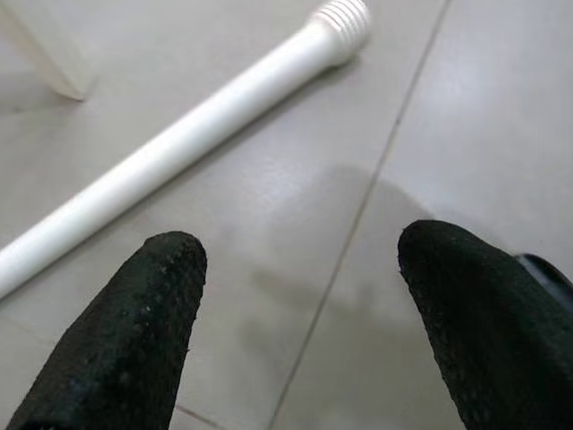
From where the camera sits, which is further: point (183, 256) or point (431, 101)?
point (431, 101)

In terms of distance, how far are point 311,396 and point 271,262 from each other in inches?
4.25

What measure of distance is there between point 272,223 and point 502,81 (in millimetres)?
255

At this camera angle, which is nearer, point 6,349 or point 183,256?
point 183,256

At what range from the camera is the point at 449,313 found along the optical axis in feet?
0.257

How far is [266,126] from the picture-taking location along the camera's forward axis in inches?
14.12

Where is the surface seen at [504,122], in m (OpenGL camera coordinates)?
(0.197, 0.084, -0.367)

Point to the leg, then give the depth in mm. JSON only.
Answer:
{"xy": [184, 139], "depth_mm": 332}

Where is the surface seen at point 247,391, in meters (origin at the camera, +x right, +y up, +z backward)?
(-0.030, -0.137, -0.313)

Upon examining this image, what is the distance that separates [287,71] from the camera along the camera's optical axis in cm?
34.1

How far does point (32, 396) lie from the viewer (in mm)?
56

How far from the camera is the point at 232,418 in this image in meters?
0.309

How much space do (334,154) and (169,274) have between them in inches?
11.54

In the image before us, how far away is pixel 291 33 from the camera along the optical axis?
37.2 cm

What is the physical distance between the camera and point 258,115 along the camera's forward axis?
35.5 cm

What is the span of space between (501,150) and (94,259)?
36.2 cm

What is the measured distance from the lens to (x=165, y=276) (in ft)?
0.247

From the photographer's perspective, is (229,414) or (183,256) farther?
(229,414)
